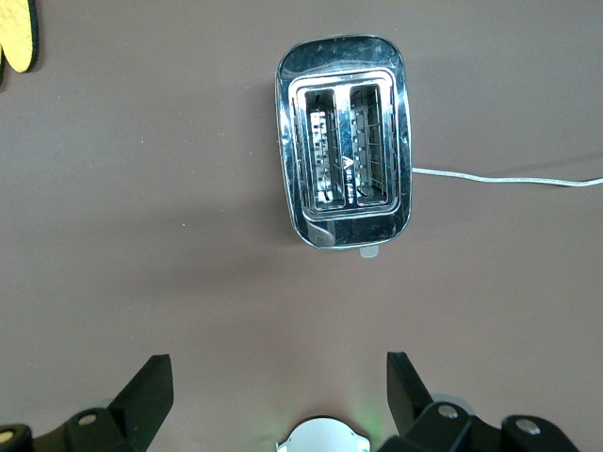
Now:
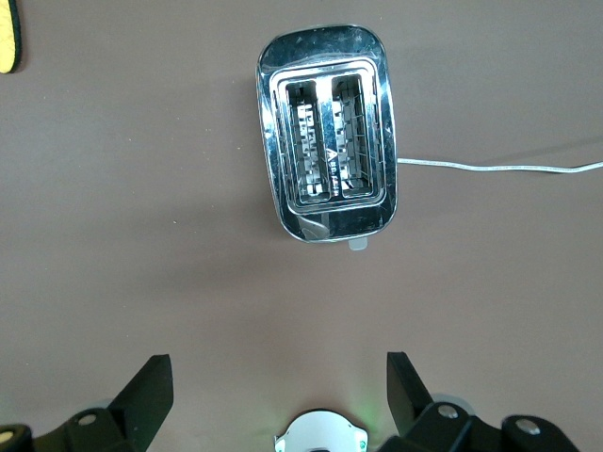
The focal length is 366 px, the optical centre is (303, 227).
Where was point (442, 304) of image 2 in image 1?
[448, 314]
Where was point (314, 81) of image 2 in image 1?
[332, 89]
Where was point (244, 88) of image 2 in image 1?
[259, 93]
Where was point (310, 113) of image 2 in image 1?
[323, 120]
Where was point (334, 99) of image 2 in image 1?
[351, 107]
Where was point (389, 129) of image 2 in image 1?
[405, 139]
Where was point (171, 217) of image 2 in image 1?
[180, 220]
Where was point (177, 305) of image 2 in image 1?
[183, 308]
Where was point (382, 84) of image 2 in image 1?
[400, 94]
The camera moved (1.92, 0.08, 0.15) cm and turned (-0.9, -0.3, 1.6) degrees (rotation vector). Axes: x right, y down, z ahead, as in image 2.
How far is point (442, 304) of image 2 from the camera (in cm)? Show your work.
In image 1: (448, 314)
Lens distortion: small
Without the rotation = (448, 314) rotated by (0.9, 0.3, -1.6) degrees = (452, 304)
Shift in x = 452 - 442 = 10 px
Pixels from centre = 452 - 303 = 149 px
Depth = (focal length * move right - pixels from centre * move ahead) / shift = (366 * 1.92 - 149 * 0.15) / 10 = (702.72 - 22.35) / 10 = 680.37 / 10 = 68.0 cm
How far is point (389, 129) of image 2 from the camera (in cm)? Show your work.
In image 1: (405, 139)
Lens distortion: small
Without the rotation = (405, 139) rotated by (0.9, 0.3, -1.6) degrees = (405, 130)
Shift in x = 405 - 389 = 16 px
Pixels from centre = 405 - 303 = 102 px
Depth = (focal length * move right - pixels from centre * move ahead) / shift = (366 * 1.92 - 102 * 0.15) / 16 = (702.72 - 15.3) / 16 = 687.42 / 16 = 43.0 cm
